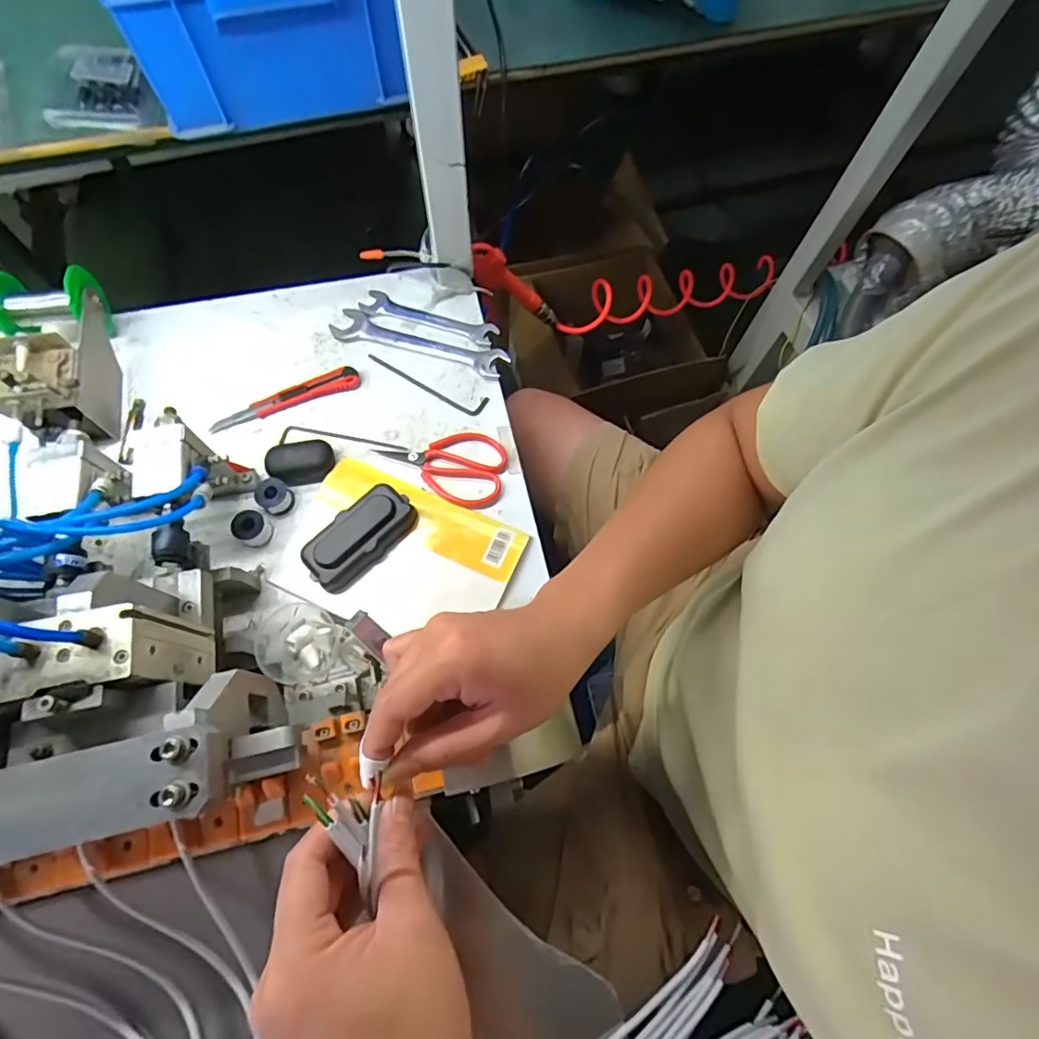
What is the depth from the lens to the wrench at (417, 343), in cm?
59.6
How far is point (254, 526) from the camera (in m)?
0.493
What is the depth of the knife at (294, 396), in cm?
56.8
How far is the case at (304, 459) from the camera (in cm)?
53.0
